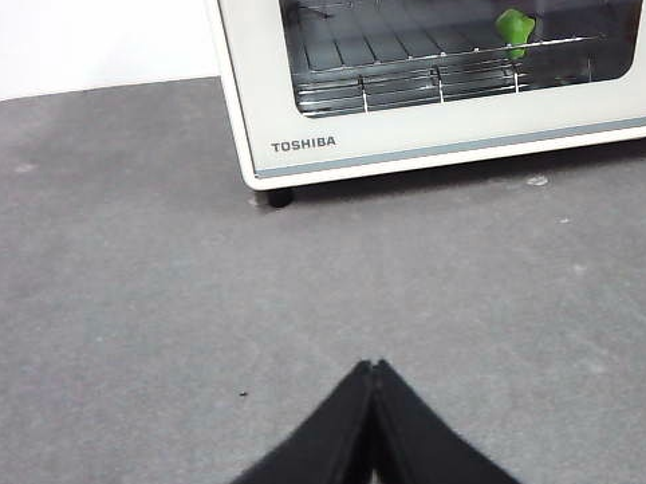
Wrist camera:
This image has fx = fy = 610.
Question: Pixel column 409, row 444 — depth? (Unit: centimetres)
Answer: 9.0 centimetres

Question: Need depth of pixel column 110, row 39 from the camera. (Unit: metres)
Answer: 0.724 metres

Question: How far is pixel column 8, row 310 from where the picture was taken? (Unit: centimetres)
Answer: 38.0 centimetres

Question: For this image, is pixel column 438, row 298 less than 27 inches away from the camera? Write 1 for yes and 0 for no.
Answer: 1

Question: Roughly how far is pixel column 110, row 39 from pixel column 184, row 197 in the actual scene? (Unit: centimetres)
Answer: 34.0 centimetres

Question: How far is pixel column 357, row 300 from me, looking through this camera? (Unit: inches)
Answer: 13.5 inches

